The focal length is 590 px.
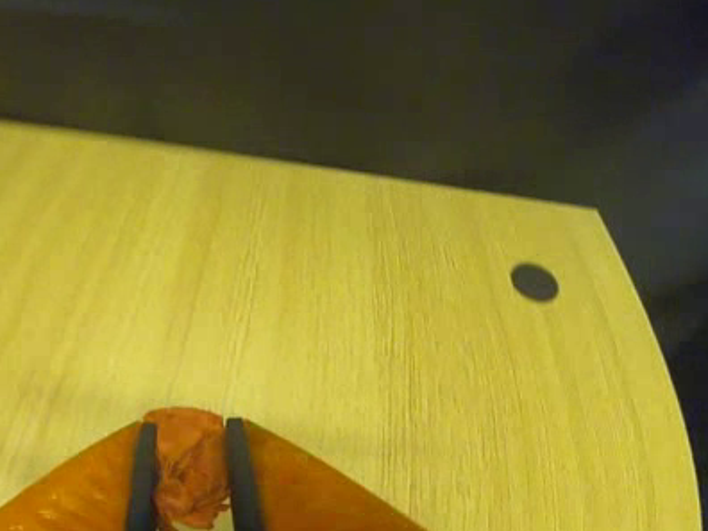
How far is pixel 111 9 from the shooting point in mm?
420

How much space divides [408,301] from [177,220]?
0.725ft

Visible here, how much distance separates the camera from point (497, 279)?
1.812 feet

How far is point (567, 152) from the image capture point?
0.600 metres

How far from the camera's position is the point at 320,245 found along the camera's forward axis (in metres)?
0.525

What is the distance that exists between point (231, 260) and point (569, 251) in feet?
1.209

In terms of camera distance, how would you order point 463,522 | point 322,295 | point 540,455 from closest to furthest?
point 463,522, point 540,455, point 322,295

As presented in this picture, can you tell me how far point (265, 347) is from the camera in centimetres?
42.8

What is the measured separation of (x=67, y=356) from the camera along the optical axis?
0.370m

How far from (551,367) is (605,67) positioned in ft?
1.054

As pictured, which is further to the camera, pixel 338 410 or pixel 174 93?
pixel 174 93

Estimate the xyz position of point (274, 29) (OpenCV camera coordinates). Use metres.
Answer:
(-0.062, -0.230, 0.456)

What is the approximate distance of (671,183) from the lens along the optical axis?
63.3 centimetres

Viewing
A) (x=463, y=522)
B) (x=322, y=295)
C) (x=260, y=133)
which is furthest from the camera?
(x=260, y=133)

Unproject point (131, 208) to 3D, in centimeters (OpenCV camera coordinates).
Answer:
(-20.2, -5.7, 49.3)

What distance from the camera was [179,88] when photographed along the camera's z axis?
19.68 inches

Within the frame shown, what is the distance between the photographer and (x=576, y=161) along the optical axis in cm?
61.1

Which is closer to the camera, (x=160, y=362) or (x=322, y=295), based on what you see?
(x=160, y=362)

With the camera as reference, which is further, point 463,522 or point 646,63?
point 646,63

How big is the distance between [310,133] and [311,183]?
59mm

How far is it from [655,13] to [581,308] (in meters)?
0.327

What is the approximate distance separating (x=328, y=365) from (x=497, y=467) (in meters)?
0.160

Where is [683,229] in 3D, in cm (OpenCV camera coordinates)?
(45.6, -3.1, 69.6)
